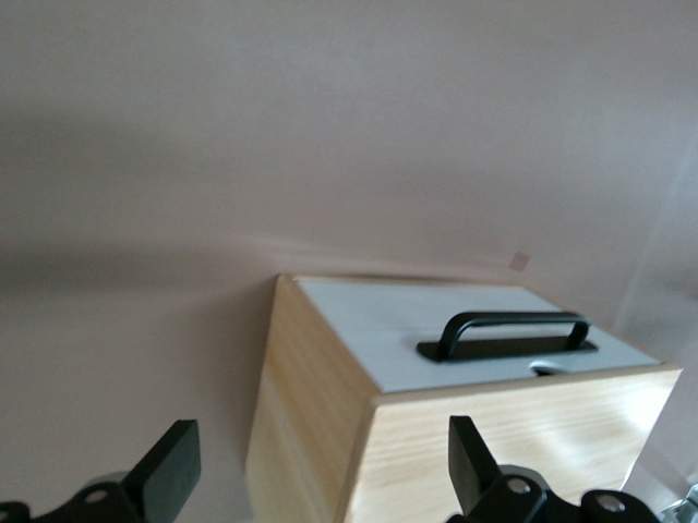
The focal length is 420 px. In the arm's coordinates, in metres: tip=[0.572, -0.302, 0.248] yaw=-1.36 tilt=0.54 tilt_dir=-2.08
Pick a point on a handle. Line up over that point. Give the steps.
Handle: pixel (466, 320)
Spot straight below the gripper: (221, 230)
Gap right in the image ~ 0.147 m
Gap up in the image ~ -0.046 m
Image right, in the arm's axes = (cos(yaw), sin(yaw)) = (cos(-1.36), sin(-1.36)) = (0.209, -0.978)
Image up, in the arm's axes = (-sin(yaw), cos(yaw)) = (0.978, 0.209)
Move = gap right * image right + gap up * image up = 0.147 * (0.209, -0.978) + (-0.046) * (0.978, 0.209) = (-0.014, -0.153) m
Goal = tip + move = (0.572, -0.302) + (-0.014, -0.153) = (0.558, -0.455) m
Length of the move = sqrt((-0.014)**2 + (-0.153)**2) = 0.154 m
Lined up before moving (within 0.02 m)? 0.154 >= 0.02, so no
